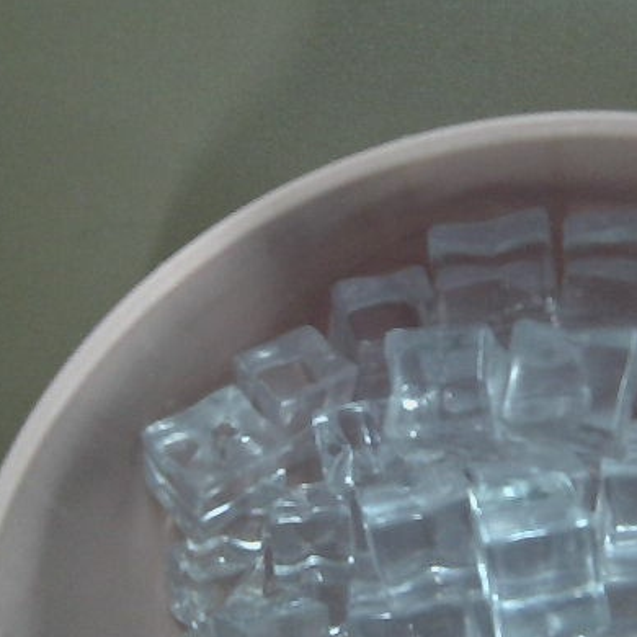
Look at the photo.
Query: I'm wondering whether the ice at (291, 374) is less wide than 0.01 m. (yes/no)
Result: no
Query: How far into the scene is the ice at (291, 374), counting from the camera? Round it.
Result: about 0.17 m
